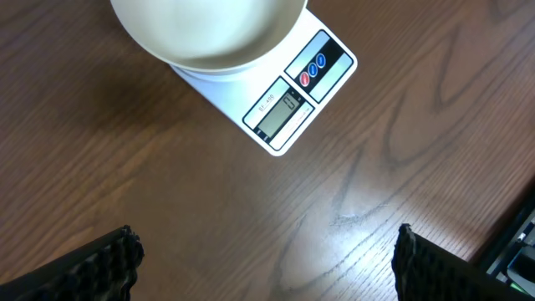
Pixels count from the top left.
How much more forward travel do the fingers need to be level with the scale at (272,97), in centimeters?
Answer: Roughly 23 centimetres ahead of the tips.
